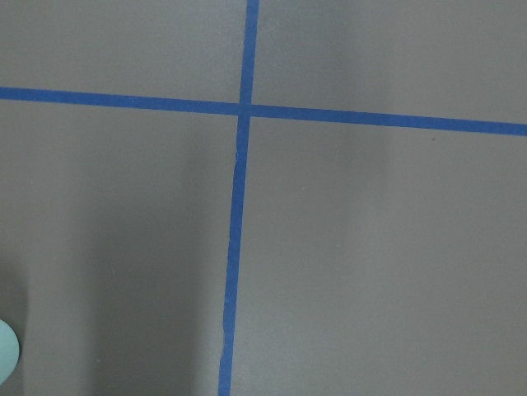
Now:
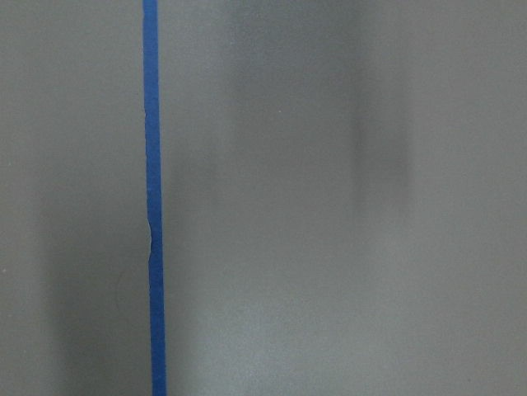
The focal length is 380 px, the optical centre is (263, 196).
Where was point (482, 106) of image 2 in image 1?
[502, 247]
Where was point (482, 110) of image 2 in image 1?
[503, 251]
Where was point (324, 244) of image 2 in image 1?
[367, 354]
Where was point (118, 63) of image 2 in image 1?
[209, 193]
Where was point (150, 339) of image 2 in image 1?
out of view
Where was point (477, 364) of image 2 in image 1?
out of view
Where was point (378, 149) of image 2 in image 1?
[416, 277]
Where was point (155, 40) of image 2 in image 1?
[240, 176]
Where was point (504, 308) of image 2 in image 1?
out of view
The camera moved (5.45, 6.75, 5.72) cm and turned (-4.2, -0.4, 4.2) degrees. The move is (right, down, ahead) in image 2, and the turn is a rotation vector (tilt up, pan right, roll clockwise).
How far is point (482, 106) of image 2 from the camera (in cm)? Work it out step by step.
Same point in image 1: (502, 247)
Lens distortion: small
Corrected for the turn = (502, 247) rotated by (4.2, 0.4, -4.2) degrees = (506, 201)
Parallax in y = 201 - 106 = 95 px
Pixels from centre = 201 - 196 = 5 px
Depth = (focal length * move down - pixels from centre * move ahead) / parallax = (380 * 6.75 - 5 * 5.72) / 95 = (2565 - 28.6) / 95 = 2536.4 / 95 = 26.7 cm
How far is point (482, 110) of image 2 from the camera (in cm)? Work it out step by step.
Same point in image 1: (503, 251)
Lens distortion: small
Corrected for the turn = (503, 251) rotated by (4.2, 0.4, -4.2) degrees = (508, 205)
Parallax in y = 205 - 110 = 95 px
Pixels from centre = 205 - 196 = 9 px
Depth = (focal length * move down - pixels from centre * move ahead) / parallax = (380 * 6.75 - 9 * 5.72) / 95 = (2565 - 51.48) / 95 = 2513.52 / 95 = 26.5 cm
